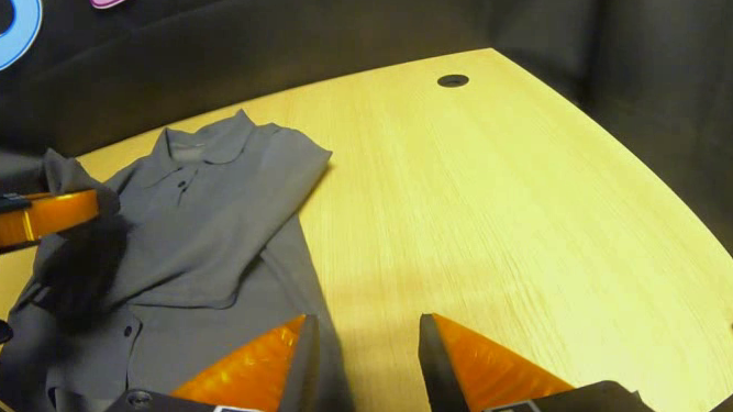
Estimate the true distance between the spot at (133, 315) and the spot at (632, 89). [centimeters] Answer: Close to 83.3 cm.
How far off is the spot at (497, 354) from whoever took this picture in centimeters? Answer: Approximately 11.0 cm.
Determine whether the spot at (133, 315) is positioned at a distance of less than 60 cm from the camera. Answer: Yep
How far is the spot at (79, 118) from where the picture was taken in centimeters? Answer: 57.3 cm from the camera.
